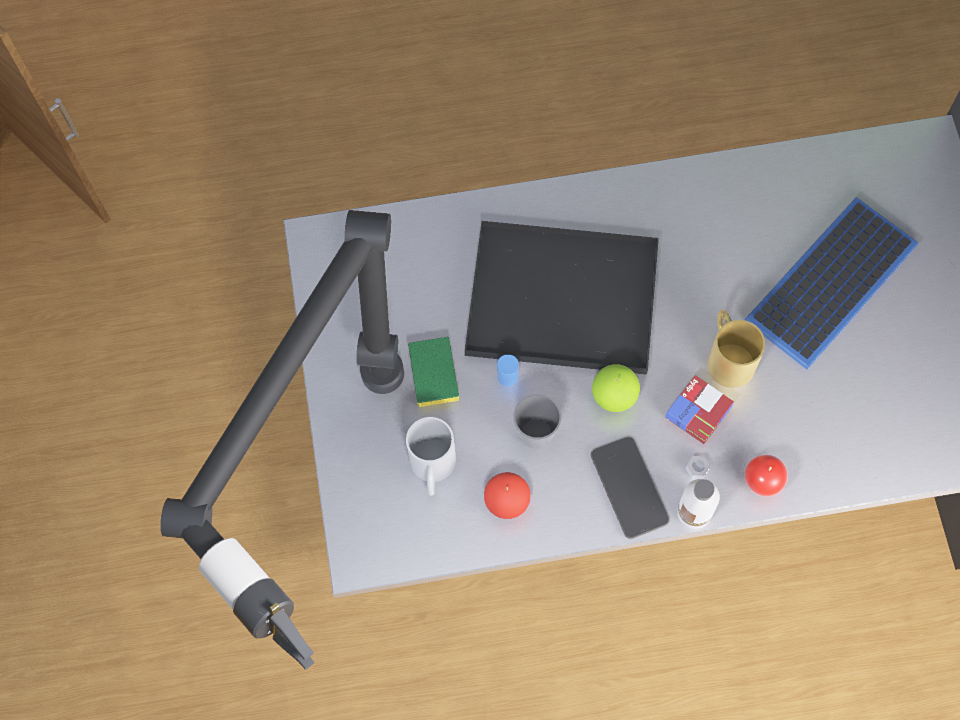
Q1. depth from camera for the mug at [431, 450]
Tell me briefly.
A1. Estimated at 236 centimeters.

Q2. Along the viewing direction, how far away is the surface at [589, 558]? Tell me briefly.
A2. Estimated at 295 centimeters.

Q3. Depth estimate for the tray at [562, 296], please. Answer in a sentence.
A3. It's roughly 245 centimeters from the lens.

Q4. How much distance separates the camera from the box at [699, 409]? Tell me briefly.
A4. 235 centimeters from the camera.

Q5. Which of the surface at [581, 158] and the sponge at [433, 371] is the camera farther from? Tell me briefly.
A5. The surface at [581, 158], by depth.

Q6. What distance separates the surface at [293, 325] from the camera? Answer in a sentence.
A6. The camera is 205 centimeters from the surface at [293, 325].

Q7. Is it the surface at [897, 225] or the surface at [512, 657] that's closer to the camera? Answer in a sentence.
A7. That's the surface at [897, 225].

